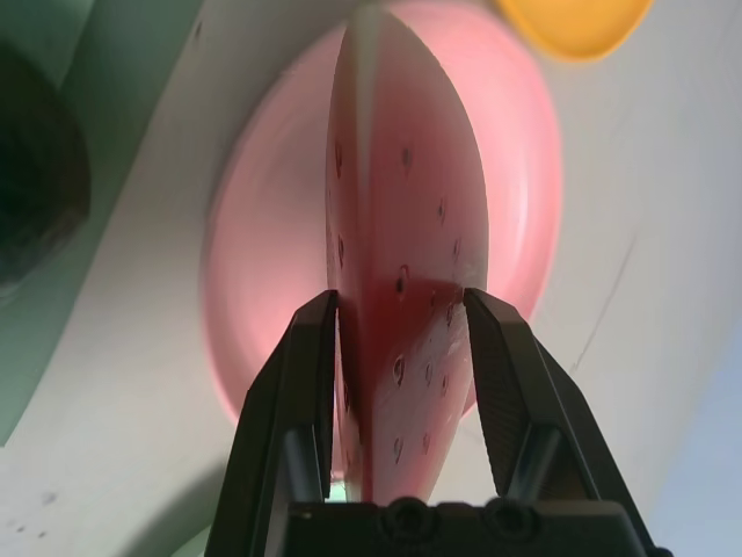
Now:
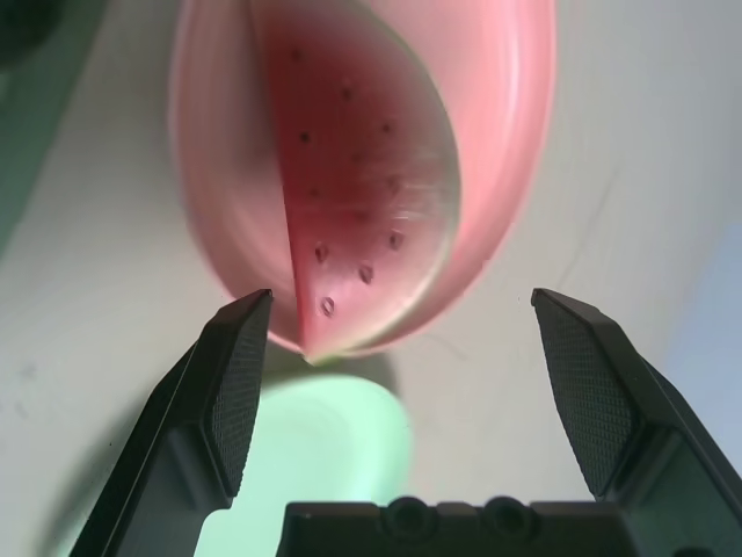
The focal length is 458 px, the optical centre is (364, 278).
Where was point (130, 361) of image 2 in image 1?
[148, 484]
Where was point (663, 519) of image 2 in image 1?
on the gripper
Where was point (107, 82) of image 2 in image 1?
[127, 232]
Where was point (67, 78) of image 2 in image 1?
[91, 234]
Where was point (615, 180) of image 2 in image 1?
[632, 251]
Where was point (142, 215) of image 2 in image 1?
[160, 346]
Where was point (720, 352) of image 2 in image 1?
out of view
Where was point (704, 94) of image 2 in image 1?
[718, 159]
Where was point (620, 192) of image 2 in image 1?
[640, 262]
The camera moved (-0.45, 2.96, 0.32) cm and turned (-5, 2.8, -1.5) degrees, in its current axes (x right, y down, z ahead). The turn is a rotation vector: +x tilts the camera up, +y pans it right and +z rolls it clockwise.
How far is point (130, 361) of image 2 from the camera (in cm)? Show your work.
Match in image 1: (148, 484)
Lens distortion: small
Without the rotation = (148, 484) rotated by (5, -2.8, 1.5) degrees = (123, 436)
Disparity in y = 436 - 361 = 75 px
Pixels from centre = 436 - 278 = 158 px
Depth = (focal length · move down - pixels from centre · move ahead) / disparity = (458 · 2.96 - 158 · 0.32) / 75 = (1355.68 - 50.56) / 75 = 1305.12 / 75 = 17.4 cm
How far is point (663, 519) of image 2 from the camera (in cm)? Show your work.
Match in image 1: it moves with the camera, so can't triangulate
Estimated depth ≈ 7.3 cm
